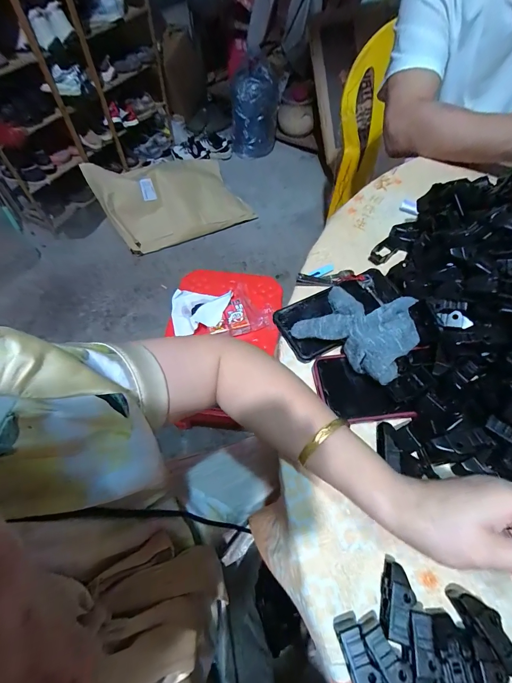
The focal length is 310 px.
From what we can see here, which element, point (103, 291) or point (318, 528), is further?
point (103, 291)

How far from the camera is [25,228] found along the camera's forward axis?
180.9cm

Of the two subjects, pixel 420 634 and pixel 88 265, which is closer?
pixel 420 634

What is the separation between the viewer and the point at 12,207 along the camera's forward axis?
1.704 m

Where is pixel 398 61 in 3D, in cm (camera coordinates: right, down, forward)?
(28.1, -55.1, 60.8)

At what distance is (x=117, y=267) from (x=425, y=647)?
1.672 meters

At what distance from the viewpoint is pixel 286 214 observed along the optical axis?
1862 mm

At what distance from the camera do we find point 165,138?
6.562ft

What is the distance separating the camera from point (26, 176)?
148.3cm

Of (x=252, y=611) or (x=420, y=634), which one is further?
(x=252, y=611)

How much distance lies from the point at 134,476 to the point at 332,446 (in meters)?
0.160

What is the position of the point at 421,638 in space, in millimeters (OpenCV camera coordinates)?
(120, 216, 225)

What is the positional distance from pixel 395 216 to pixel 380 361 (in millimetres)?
312

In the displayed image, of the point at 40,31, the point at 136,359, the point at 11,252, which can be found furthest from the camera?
the point at 11,252

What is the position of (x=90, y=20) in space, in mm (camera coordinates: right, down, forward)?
(-860, -1670, 1607)

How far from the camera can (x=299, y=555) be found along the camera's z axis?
10.62 inches

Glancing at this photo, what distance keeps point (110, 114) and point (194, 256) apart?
91.4cm

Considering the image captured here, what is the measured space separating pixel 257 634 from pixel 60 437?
2.191 ft

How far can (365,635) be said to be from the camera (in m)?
0.227

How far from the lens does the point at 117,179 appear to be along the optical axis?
150.0 centimetres

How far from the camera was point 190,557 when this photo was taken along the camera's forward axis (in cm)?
35.3

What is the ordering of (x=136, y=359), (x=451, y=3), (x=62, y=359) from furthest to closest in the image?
(x=451, y=3), (x=136, y=359), (x=62, y=359)

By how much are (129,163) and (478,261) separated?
224.5 cm
